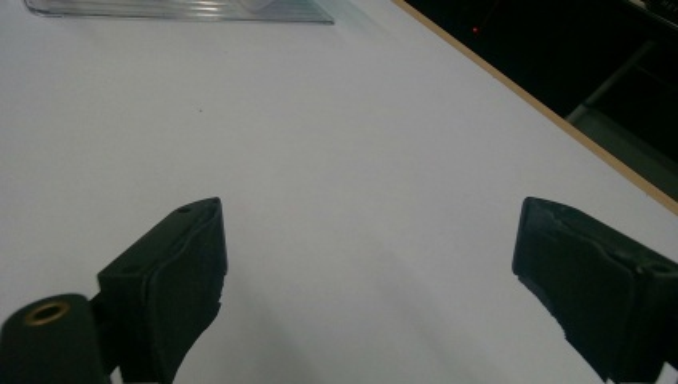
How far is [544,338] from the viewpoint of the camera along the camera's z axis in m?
0.183

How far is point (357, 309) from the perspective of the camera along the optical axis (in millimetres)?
158

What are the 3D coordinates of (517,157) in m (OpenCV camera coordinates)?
(0.158, -0.030, 0.305)

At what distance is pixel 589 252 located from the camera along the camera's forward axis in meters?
0.070

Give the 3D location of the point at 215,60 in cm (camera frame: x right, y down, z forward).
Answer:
(-8.9, -9.5, 24.9)

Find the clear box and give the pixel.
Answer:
(184,7)

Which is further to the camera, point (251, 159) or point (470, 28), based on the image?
point (470, 28)

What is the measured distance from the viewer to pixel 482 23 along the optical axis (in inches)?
67.08

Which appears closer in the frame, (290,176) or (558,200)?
(290,176)

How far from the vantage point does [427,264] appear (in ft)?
0.622

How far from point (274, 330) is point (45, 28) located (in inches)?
9.08

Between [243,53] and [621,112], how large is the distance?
1639mm

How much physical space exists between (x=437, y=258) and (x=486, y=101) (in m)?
0.236

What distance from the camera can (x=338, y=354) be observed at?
142 millimetres

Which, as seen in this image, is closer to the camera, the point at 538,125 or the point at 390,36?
the point at 538,125

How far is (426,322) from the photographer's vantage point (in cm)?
16.6

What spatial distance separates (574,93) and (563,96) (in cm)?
4.3

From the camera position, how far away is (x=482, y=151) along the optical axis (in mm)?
292
